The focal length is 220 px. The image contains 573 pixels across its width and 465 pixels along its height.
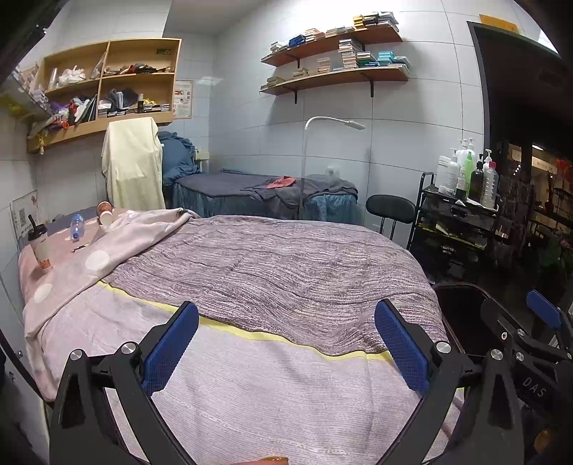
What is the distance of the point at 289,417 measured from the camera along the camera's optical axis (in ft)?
0.458

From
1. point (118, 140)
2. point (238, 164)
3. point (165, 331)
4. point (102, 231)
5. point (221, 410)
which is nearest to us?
point (165, 331)

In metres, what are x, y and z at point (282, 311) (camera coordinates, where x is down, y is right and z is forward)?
(0.116, -0.009, 0.343)

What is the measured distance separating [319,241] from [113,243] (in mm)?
536

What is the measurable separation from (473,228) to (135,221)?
1.223 m

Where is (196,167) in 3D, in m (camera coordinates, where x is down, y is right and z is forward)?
(-0.822, -1.035, 2.250)

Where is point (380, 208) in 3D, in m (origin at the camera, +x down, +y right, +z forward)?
(-0.174, 0.518, 1.144)

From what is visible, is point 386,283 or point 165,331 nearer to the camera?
point 165,331

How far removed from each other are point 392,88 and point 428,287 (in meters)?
1.305

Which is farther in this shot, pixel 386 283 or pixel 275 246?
pixel 275 246

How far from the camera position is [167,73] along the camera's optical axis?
1.277 metres

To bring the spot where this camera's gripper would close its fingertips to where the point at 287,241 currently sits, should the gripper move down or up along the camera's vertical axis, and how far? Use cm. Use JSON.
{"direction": "up", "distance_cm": 3.1}

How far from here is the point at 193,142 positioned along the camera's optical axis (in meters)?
2.591

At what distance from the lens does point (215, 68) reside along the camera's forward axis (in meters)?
2.300

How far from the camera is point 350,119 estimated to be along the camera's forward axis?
1306mm

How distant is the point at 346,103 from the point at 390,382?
1595mm

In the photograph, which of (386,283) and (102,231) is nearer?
(386,283)

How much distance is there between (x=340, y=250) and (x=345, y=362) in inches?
11.24

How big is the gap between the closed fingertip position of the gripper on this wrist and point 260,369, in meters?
0.119

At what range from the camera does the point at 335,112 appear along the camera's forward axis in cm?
136.5

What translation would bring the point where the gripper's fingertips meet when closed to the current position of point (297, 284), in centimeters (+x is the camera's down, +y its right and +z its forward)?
(4.8, 1.8, 27.6)

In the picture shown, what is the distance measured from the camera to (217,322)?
0.846 ft

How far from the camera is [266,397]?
0.160m

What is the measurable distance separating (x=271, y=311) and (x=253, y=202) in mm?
802

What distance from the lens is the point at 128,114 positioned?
4.104 feet

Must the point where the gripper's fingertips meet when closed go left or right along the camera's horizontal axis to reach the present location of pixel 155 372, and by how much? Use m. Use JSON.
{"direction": "left", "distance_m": 0.049}

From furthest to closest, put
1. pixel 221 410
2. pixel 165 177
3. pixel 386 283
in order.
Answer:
pixel 165 177
pixel 386 283
pixel 221 410
